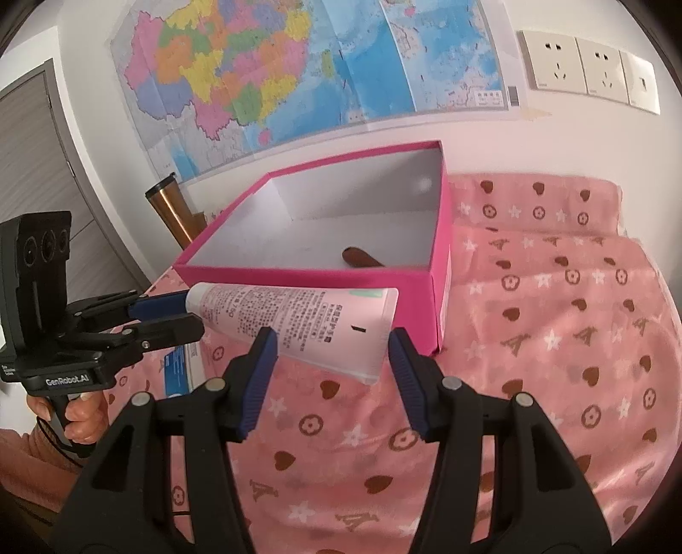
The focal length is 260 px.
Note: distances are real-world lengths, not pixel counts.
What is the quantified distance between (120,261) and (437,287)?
1.587 meters

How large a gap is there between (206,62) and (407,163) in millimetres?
438

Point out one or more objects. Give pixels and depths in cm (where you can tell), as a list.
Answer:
- box (324, 278): 17.3 cm
- pink patterned blanket (554, 341)
- copper tumbler (168, 208): 49.5 cm
- tube (341, 328): 12.3 cm

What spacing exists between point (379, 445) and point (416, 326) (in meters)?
0.094

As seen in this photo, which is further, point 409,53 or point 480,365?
point 409,53

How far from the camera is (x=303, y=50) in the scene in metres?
0.293

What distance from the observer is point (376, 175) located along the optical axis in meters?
0.358

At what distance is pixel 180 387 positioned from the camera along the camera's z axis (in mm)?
226

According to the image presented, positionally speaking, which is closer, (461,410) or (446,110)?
(461,410)

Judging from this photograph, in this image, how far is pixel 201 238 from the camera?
318mm

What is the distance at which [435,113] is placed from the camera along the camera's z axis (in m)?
0.290

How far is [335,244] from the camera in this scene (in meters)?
0.379

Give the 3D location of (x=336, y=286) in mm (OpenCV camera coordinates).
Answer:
(3, 12, 174)

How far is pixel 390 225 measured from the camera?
1.204 feet

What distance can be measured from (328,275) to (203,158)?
0.546 meters

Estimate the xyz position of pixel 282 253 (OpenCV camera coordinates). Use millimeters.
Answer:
(-77, -23, 411)

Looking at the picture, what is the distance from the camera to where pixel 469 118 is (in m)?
0.273

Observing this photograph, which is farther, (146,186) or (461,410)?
(146,186)
